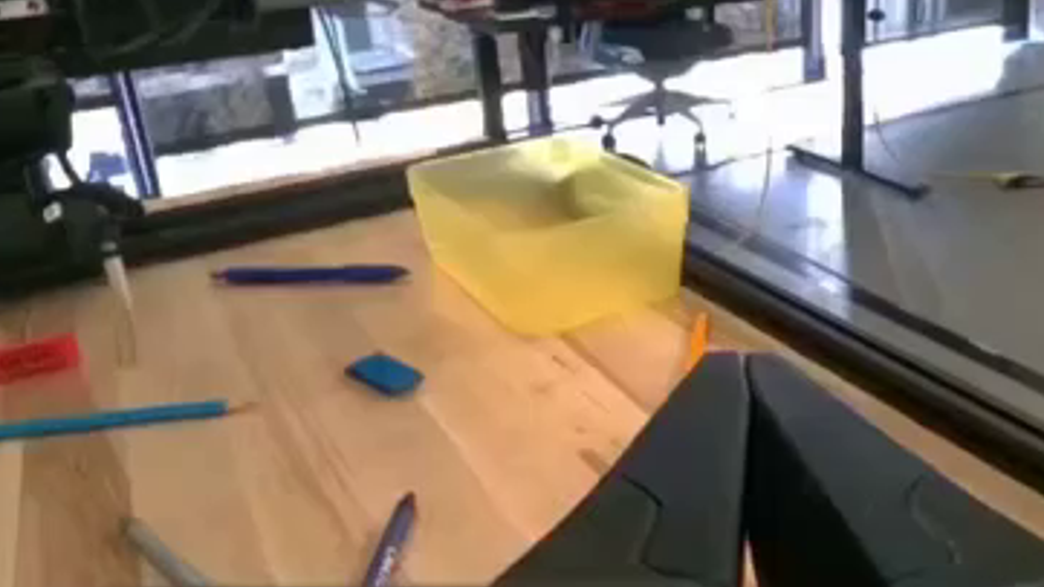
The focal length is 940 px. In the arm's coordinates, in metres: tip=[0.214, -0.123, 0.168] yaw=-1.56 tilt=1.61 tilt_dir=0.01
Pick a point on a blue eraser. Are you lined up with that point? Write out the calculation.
Blue eraser: pixel (377, 371)
Where the gripper would land, going straight down: below the image
Gap right in the image: about -0.173 m
Gap up in the image: about 0.358 m
Image right, in the arm's axes = (cos(yaw), sin(yaw)) = (cos(-1.56), sin(-1.56)) = (0.011, -1.000)
Image up, in the arm's axes = (-sin(yaw), cos(yaw)) = (1.000, 0.011)
Move = gap right * image right + gap up * image up = -0.173 * (0.011, -1.000) + 0.358 * (1.000, 0.011) = (0.356, 0.177) m
New position = tip + move = (0.214, -0.123) + (0.356, 0.177) = (0.570, 0.054) m
Length of the move = sqrt(0.356^2 + 0.177^2) = 0.398 m
Lined up (within 0.02 m)? 0.398 >= 0.02, so no
